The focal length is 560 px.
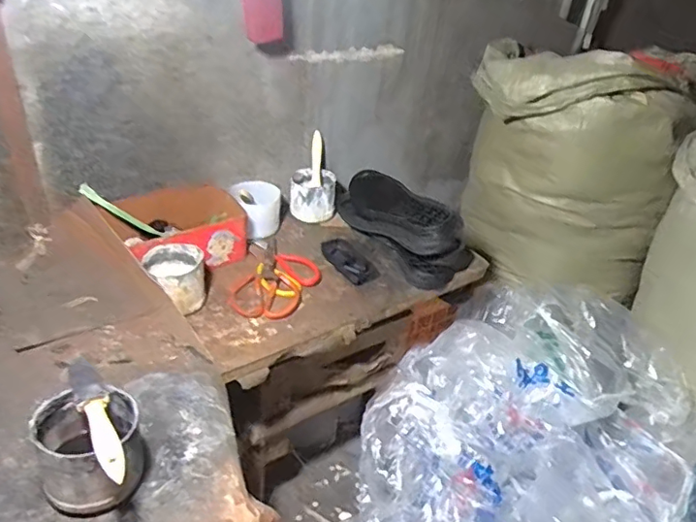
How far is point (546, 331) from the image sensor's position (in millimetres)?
1122

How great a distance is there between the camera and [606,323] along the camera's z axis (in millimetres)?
1142

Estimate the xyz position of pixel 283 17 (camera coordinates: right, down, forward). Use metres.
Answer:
(-0.101, -0.380, 0.872)

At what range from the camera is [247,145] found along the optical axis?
1.00 metres

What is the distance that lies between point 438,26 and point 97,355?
0.85 m

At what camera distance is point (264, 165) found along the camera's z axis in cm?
105.2

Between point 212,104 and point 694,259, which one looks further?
point 694,259

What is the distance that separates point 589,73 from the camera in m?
0.92

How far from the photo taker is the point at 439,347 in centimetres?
106.7

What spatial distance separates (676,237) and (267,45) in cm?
81.2

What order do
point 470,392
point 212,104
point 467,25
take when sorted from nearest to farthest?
point 212,104 → point 470,392 → point 467,25

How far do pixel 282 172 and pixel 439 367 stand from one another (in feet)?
1.55

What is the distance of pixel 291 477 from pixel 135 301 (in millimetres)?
602

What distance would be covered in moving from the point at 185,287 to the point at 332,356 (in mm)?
275

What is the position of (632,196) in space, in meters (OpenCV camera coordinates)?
(0.545, -0.124, 1.067)

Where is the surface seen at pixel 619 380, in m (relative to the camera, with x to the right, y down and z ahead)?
(0.510, 0.224, 1.044)

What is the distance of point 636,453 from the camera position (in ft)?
3.38

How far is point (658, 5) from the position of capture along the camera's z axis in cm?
173.7

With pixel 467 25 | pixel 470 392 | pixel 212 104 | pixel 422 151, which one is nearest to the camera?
pixel 212 104

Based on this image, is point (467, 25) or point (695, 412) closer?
point (695, 412)

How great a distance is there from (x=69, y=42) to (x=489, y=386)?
2.752 ft

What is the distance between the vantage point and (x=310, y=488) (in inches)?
46.86

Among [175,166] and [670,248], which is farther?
[670,248]
